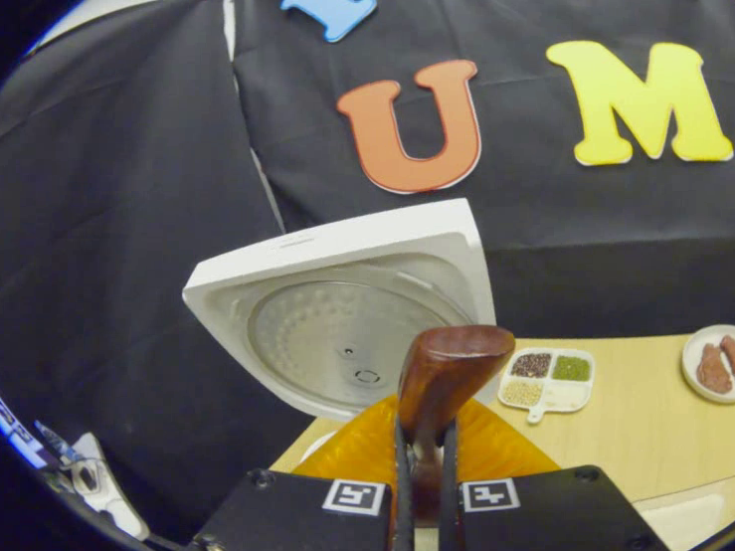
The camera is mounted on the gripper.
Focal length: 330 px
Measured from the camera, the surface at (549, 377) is 45.4 centimetres away.
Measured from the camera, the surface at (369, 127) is 62.6 centimetres away.
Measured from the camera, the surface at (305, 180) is 74.1 centimetres away.
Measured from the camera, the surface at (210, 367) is 79.5 centimetres away.
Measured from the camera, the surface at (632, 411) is 31.5 centimetres away.
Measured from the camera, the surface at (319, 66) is 59.5 centimetres away.
